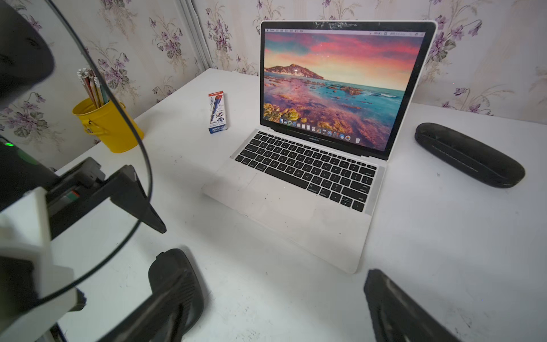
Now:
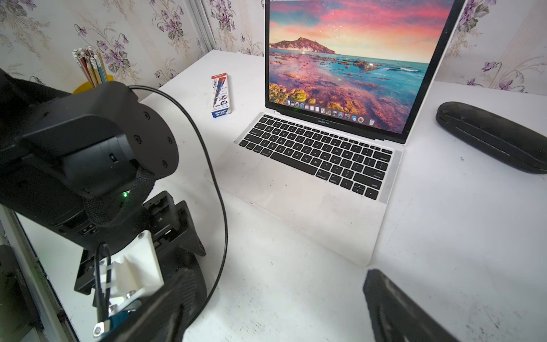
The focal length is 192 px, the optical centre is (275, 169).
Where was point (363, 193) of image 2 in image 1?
[351, 206]
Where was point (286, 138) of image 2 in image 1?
[280, 154]
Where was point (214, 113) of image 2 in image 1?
[210, 129]
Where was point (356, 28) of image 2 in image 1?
[341, 58]
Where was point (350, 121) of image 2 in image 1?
[338, 139]
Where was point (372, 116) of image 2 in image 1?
[358, 135]
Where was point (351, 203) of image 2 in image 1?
[339, 215]
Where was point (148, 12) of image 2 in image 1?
[149, 33]
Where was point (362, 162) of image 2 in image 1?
[350, 177]
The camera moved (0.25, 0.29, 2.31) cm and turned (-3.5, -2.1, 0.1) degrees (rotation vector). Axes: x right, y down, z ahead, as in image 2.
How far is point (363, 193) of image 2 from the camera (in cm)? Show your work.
In image 1: (351, 206)
Lens distortion: small
Corrected for the turn = (351, 206) rotated by (3.5, 2.1, -0.1) degrees = (359, 194)
Parallax in x = 359 - 363 = -4 px, too small to triangulate
Estimated depth ≈ 29.9 cm
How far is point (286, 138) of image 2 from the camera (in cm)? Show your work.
In image 1: (280, 154)
Lens distortion: small
Corrected for the turn = (280, 154) rotated by (3.5, 2.1, -0.1) degrees = (287, 142)
Parallax in y = 142 - 138 = 4 px, too small to triangulate
Estimated depth ≈ 39.8 cm
